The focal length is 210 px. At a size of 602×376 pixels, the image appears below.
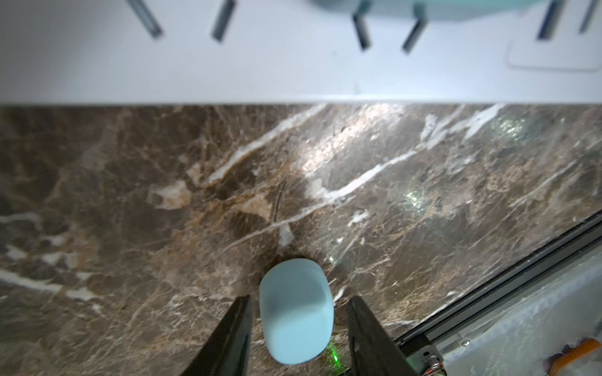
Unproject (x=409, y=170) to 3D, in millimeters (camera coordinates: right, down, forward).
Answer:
(58, -8, 111)

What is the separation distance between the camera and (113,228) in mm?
89

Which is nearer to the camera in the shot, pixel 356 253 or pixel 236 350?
pixel 236 350

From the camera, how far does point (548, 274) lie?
0.211 m

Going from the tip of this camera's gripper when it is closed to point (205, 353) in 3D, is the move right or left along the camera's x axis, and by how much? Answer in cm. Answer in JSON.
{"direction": "left", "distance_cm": 2.8}

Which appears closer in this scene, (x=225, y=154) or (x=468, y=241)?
(x=225, y=154)

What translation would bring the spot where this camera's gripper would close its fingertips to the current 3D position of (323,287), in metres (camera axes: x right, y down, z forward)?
(0.013, -0.002, 0.014)

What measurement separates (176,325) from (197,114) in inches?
4.65

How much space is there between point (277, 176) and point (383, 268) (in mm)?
103

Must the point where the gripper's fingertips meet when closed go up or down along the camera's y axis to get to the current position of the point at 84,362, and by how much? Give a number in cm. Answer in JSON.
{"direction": "down", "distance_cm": 4.5}

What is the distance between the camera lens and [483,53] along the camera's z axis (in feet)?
0.185

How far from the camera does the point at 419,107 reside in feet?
0.311

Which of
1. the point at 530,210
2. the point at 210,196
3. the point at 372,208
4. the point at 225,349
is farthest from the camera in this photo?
the point at 530,210

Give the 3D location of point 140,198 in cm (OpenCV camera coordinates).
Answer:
(-6.4, 0.4, 8.5)

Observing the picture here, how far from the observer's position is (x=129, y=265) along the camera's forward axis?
9.9 cm

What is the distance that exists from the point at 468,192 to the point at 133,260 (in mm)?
187

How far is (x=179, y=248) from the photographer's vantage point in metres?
0.101

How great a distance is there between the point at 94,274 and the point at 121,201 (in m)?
0.041

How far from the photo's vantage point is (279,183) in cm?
9.6

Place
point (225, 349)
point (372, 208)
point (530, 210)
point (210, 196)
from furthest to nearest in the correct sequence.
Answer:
point (530, 210)
point (372, 208)
point (210, 196)
point (225, 349)

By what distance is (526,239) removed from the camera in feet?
0.571

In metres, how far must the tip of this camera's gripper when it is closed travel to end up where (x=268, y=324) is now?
0.017

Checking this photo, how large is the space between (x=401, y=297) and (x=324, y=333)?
9.9cm

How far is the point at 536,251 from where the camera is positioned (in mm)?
188

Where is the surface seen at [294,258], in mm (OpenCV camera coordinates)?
(-2, 38, 121)

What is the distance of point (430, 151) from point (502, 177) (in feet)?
0.211

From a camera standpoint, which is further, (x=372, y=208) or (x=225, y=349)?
(x=372, y=208)
